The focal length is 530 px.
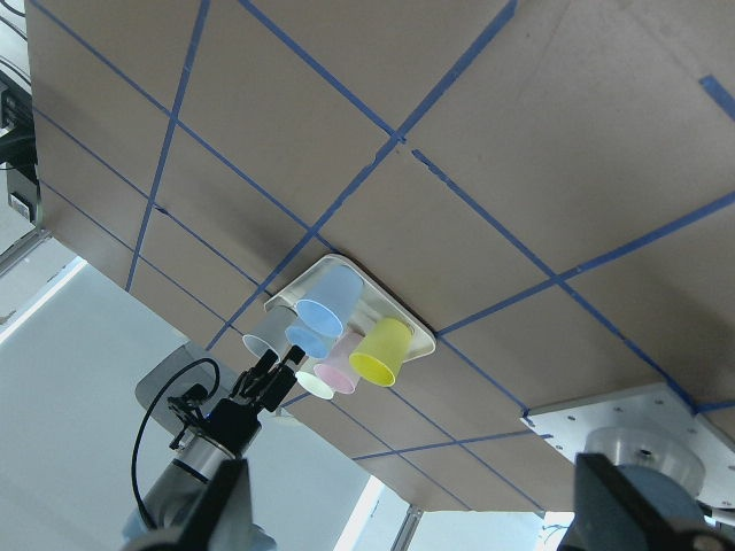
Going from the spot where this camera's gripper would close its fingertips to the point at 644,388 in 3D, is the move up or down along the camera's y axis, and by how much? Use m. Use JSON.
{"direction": "down", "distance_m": 0.081}

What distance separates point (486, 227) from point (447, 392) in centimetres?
39.7

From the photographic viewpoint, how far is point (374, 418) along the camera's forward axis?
1135mm

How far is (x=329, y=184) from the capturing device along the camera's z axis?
0.666 meters

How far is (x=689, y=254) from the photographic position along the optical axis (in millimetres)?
496

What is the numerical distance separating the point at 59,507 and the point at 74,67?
197.3 cm

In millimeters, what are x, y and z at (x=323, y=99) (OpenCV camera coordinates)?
(-50, -189, 571)

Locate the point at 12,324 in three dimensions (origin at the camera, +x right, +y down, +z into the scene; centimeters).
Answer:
(-147.0, 20.0, 218.4)

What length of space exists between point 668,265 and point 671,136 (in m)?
0.144

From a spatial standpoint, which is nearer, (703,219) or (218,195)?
(703,219)

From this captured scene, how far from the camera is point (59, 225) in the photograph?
120.6cm

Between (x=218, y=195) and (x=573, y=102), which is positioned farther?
(x=218, y=195)

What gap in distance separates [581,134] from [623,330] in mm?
256

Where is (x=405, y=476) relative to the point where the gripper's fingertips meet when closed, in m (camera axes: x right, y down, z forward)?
(0.077, 0.437, 1.151)

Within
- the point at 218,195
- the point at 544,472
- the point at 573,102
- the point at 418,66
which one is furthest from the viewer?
the point at 544,472

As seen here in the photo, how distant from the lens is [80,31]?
0.681 metres

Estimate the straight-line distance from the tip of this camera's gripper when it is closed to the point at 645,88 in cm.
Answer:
38.0

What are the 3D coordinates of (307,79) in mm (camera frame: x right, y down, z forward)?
(-66, -207, 564)

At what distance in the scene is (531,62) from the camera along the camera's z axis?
0.439 meters

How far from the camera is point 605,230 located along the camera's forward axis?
521 mm

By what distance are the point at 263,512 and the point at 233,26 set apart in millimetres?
2309

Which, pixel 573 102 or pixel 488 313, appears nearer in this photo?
pixel 573 102

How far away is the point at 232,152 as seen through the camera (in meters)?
0.710

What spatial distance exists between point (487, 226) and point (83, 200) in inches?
32.85

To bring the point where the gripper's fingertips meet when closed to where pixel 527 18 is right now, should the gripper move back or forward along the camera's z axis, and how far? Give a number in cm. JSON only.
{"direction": "forward", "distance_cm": 25.5}

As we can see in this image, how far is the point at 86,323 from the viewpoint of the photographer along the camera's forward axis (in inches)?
91.55

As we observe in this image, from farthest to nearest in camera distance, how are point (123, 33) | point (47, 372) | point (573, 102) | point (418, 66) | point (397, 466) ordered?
point (47, 372)
point (397, 466)
point (123, 33)
point (418, 66)
point (573, 102)
